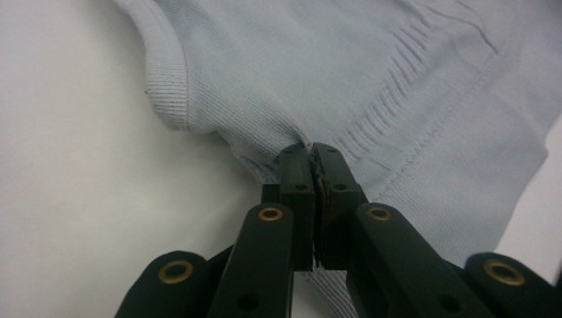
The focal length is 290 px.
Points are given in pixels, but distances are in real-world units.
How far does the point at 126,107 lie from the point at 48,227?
6.9 cm

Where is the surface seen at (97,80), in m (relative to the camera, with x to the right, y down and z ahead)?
(-0.107, -0.046, 0.167)

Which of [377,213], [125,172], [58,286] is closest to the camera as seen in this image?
[377,213]

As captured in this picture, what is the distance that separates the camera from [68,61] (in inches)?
6.81

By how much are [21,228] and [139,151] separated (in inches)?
2.21

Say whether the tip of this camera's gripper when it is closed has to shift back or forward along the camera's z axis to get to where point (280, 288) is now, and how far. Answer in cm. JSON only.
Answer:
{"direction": "back", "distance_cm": 6.1}

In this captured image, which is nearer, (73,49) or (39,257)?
(39,257)

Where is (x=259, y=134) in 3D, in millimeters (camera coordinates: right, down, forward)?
(-9, -11, 123)

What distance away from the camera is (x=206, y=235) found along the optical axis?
0.125m

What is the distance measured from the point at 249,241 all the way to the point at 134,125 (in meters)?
0.119

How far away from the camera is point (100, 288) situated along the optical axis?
11.1cm

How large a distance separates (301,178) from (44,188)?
0.123 metres

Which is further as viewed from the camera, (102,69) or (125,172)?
(102,69)

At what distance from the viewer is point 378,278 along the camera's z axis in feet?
0.193

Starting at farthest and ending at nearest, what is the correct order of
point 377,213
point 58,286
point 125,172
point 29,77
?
point 29,77, point 125,172, point 58,286, point 377,213

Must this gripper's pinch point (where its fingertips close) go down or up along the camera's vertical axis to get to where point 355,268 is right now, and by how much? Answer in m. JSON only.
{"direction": "down", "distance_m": 0.022}

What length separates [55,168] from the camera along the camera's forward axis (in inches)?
5.35

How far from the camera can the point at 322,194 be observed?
0.082 meters

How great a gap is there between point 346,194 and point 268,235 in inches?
1.01

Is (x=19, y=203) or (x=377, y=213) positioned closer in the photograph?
(x=377, y=213)

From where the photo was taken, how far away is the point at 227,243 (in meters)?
0.124

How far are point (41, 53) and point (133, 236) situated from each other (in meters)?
0.139

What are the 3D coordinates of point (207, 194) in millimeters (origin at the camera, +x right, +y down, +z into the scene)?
(-34, 16, 134)

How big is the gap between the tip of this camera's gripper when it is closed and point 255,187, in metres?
0.028

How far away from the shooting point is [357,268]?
7.3cm

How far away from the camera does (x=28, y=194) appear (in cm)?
12.9

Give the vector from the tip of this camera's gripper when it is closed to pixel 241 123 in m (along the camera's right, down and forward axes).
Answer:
(-0.027, -0.022, 0.010)
